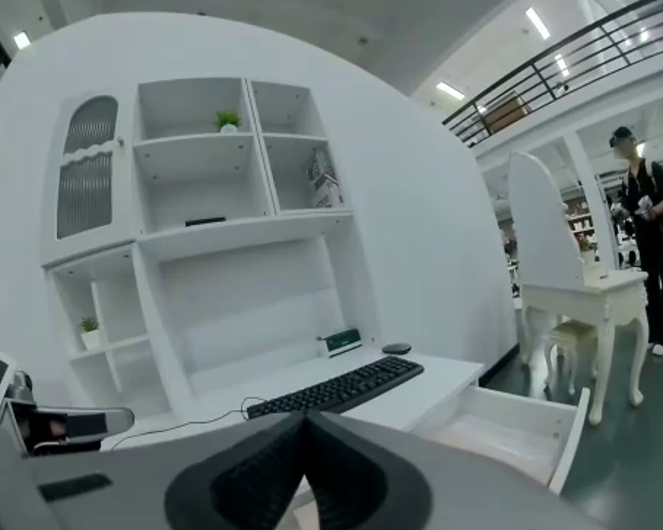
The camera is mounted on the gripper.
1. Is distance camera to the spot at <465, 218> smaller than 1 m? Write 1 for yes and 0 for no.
0
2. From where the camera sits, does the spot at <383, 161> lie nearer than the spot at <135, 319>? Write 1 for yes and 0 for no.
0
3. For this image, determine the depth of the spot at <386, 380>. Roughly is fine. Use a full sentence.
The spot at <386, 380> lies at roughly 0.5 m from the camera.
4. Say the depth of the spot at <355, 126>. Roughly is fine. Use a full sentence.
The spot at <355, 126> lies at roughly 1.3 m from the camera.
